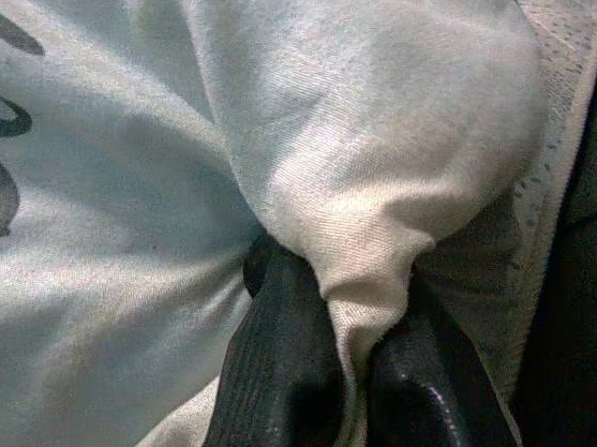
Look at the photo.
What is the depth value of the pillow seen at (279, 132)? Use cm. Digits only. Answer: 6.9
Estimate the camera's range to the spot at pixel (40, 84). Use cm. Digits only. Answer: 8.4
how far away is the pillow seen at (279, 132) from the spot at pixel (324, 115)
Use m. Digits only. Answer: 0.008
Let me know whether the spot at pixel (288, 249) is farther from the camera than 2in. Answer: yes
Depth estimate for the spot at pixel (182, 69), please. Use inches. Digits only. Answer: 3.2
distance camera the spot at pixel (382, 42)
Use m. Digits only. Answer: 0.066
